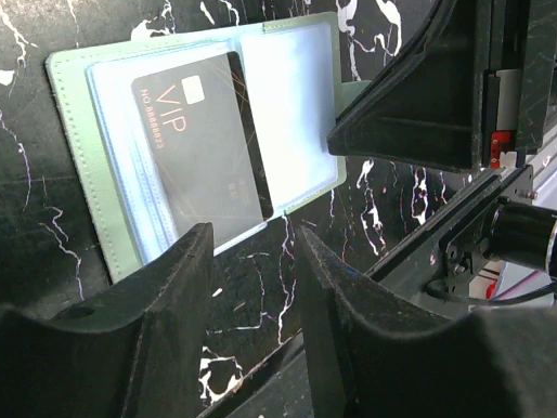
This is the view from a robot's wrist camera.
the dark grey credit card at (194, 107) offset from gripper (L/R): Left: 26 mm
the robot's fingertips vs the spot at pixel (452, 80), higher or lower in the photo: Lower
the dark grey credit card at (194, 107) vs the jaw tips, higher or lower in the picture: Higher
